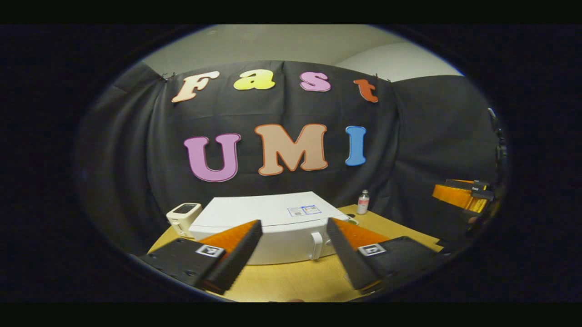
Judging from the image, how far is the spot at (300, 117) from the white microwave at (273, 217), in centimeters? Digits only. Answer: 56.5
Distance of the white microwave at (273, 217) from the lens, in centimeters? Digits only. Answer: 36.2
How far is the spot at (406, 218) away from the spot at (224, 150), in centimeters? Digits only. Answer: 133.1
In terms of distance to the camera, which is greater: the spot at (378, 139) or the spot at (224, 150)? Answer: spot at (378, 139)
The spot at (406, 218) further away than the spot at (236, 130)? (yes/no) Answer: Yes
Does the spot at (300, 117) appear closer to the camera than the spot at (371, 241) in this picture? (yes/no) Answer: No
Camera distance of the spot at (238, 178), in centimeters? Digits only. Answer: 67.5
